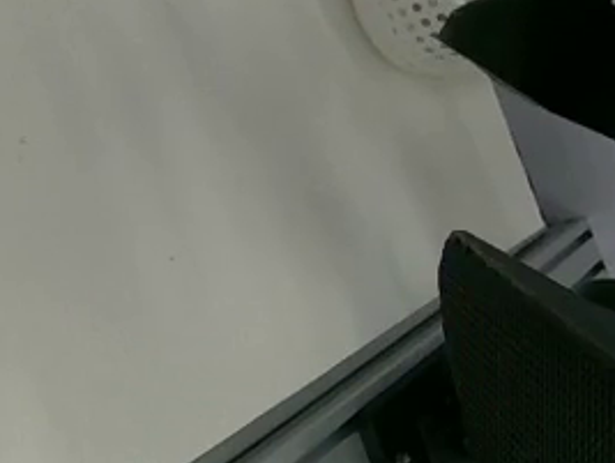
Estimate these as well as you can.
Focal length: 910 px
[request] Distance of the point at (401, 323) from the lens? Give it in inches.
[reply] 23.6 in
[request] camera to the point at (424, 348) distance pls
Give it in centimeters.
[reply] 59.8 cm
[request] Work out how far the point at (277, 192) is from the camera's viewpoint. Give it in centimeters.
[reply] 53.2 cm
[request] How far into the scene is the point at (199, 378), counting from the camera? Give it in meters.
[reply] 0.453 m
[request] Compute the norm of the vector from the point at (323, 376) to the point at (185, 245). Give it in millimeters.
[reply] 121 mm
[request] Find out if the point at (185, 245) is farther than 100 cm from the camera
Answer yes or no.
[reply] No
